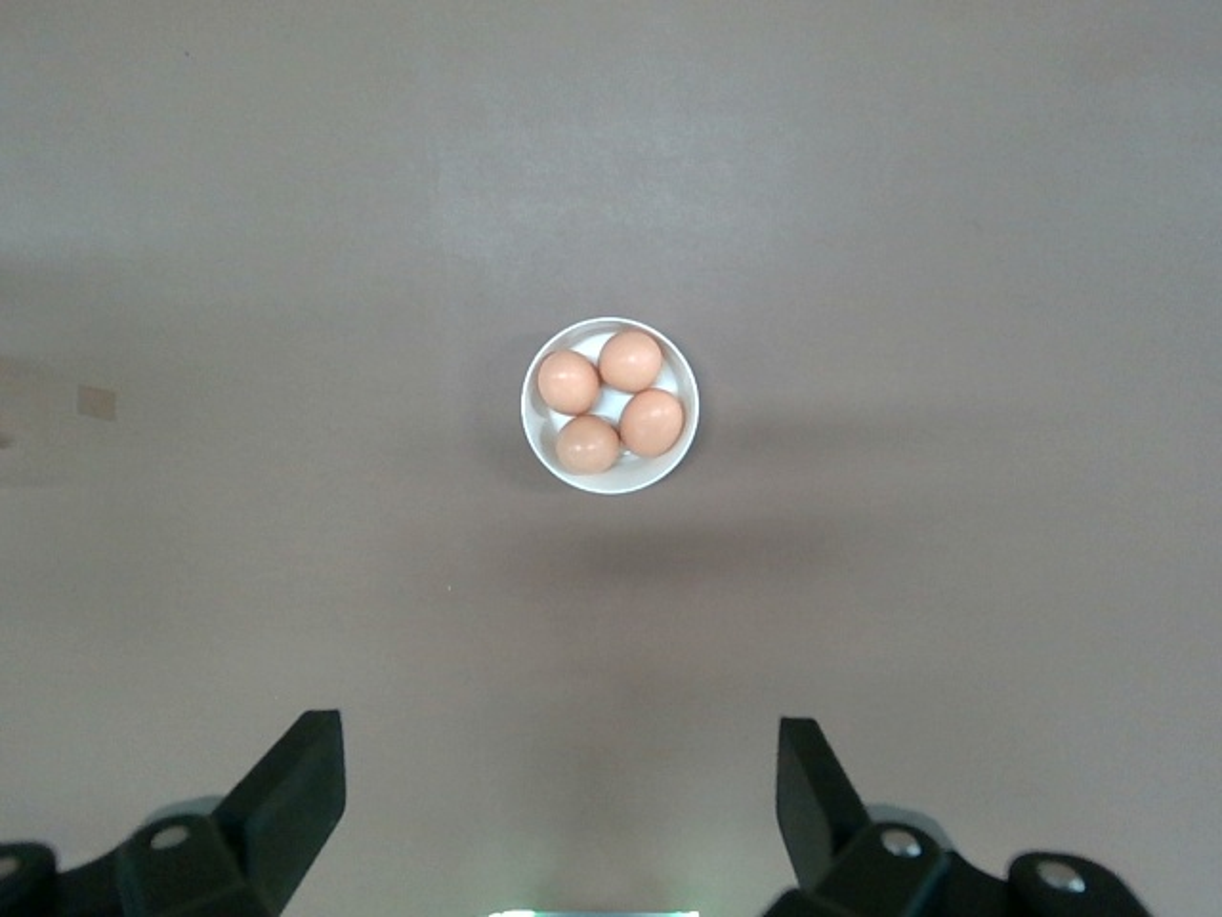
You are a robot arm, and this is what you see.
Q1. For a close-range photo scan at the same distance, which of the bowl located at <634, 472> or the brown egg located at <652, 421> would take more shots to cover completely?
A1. The bowl.

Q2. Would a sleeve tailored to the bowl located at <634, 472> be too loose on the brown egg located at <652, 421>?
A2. Yes.

